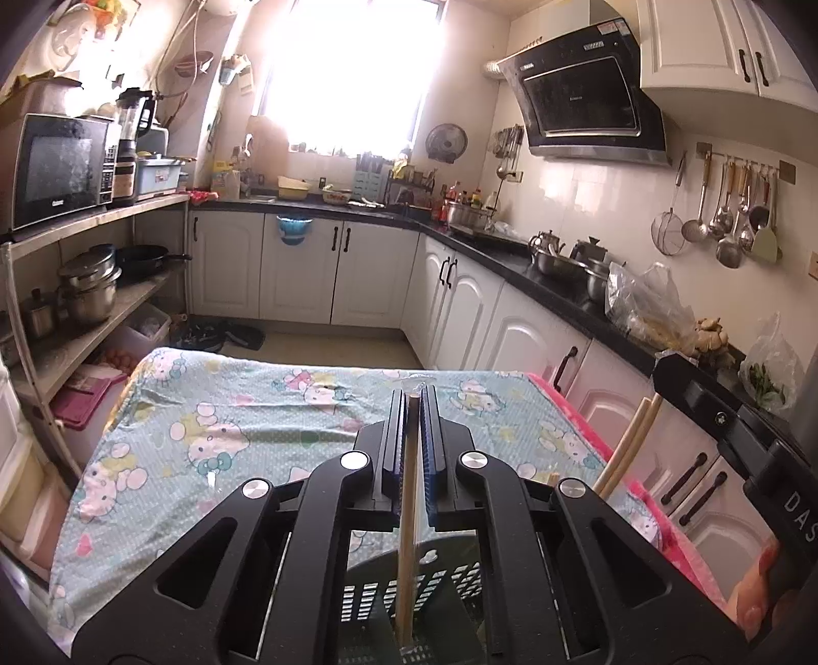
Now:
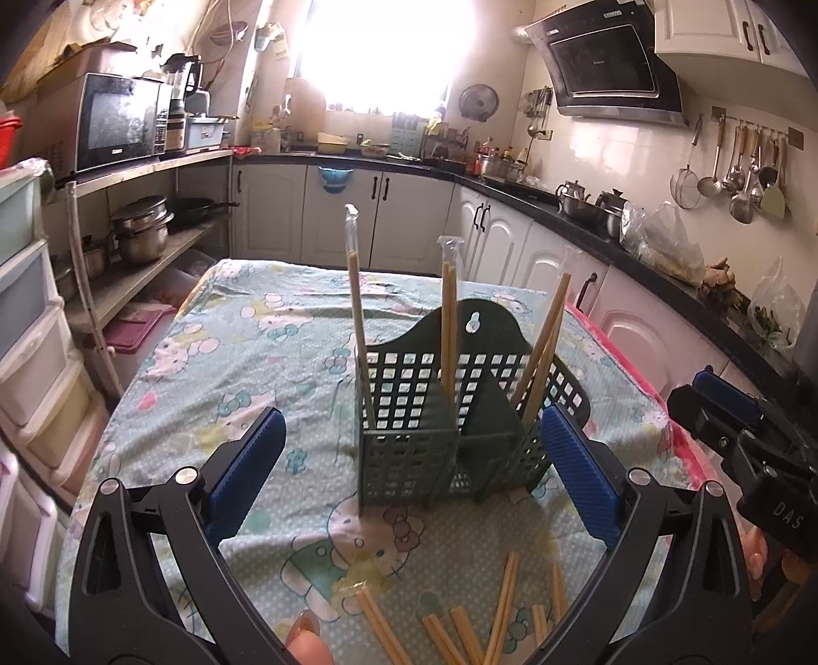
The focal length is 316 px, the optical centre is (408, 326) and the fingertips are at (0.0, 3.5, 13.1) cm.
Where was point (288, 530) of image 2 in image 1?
out of view
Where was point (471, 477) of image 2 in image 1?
[433, 647]
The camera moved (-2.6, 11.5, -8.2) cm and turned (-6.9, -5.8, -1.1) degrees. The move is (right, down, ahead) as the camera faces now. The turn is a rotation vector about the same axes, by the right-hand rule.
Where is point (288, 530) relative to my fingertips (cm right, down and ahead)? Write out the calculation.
Same point in image 1: out of view, so can't triangulate
Estimated depth ≈ 19.7 cm
Right of the camera ≈ -9.5 cm
Down from the camera ≈ 16.1 cm
Offset = (right, down, depth) − fingertips = (-9.5, 16.1, 19.7) − (0.0, 3.5, 13.1) = (-9.5, 12.6, 6.6) cm
Is that point where the fingertips would close? no
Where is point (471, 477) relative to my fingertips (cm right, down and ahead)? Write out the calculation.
Same point in image 1: (433, 647)
Lens distortion: too large to triangulate
Estimated depth ≈ 23.8 cm
Right of the camera ≈ 5.3 cm
Down from the camera ≈ 12.6 cm
Offset = (right, down, depth) − fingertips = (5.3, 12.6, 23.8) − (0.0, 3.5, 13.1) = (5.3, 9.1, 10.7) cm
Is that point where the fingertips would close? no
